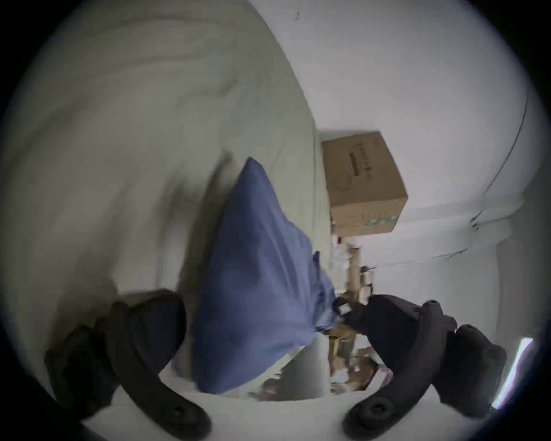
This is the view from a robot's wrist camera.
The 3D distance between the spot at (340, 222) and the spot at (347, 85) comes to 92 cm.
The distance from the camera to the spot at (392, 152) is 112 cm.
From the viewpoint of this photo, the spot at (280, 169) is 23 cm away.
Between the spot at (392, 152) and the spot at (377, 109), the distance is 48 cm.
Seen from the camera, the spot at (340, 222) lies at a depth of 108 cm.
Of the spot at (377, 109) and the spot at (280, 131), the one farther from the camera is the spot at (377, 109).
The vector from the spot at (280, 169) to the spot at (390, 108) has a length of 120 cm.
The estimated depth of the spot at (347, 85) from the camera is 71 cm.
